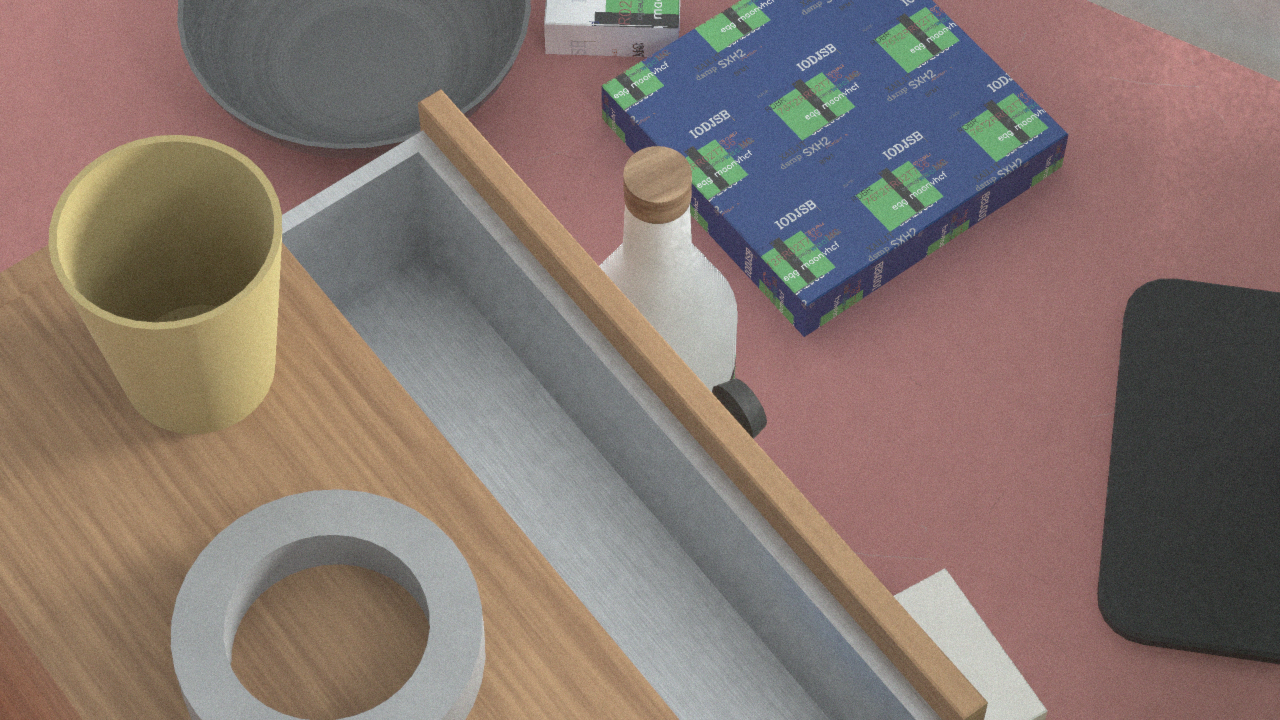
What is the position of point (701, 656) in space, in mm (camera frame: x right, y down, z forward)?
(26, 123, 1278)

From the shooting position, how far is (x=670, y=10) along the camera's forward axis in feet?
5.69

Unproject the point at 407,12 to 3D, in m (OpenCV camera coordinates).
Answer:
(-0.134, -0.200, 1.765)

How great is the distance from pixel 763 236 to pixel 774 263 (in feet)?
0.06

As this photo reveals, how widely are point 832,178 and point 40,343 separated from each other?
572 millimetres

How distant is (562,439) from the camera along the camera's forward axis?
133.2 cm

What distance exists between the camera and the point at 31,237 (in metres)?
1.69

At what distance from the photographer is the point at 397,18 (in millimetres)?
1764

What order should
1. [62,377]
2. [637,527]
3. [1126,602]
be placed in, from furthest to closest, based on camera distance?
[1126,602] > [637,527] > [62,377]

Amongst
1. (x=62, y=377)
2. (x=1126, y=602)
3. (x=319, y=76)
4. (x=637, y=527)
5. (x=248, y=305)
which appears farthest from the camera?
(x=319, y=76)

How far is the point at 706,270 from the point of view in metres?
1.42

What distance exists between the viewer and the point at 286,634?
1.16 meters

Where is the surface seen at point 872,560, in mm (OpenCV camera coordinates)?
(120, 104, 1586)

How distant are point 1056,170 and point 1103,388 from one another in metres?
0.14

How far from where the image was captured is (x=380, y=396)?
3.966 feet

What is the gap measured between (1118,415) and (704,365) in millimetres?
295

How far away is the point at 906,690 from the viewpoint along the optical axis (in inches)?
46.50

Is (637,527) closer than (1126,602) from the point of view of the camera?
Yes

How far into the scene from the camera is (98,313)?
3.650 ft

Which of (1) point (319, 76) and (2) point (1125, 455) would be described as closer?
(2) point (1125, 455)

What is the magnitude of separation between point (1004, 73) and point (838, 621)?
58.7cm

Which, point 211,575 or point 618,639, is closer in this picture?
point 211,575

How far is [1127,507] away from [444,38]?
476 mm
